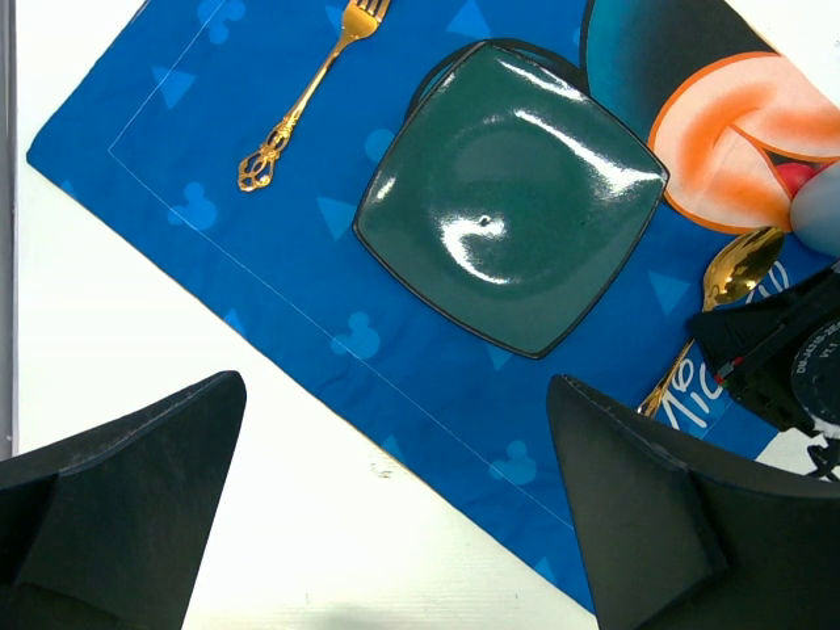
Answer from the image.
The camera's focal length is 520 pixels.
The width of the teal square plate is 18.5 cm.
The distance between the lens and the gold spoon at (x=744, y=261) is 36.5 cm.
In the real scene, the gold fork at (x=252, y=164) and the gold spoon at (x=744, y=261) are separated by 36.5 cm, point to point.
